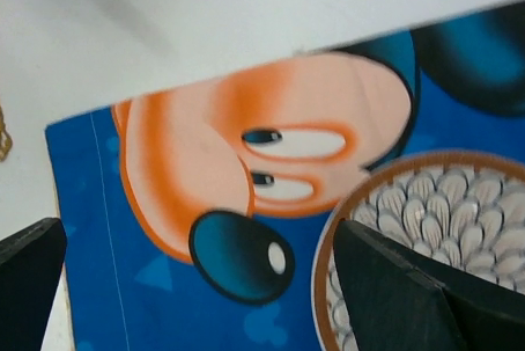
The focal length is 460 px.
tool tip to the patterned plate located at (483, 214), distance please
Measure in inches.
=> 11.3 in.
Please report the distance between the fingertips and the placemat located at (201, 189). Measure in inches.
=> 9.3 in.
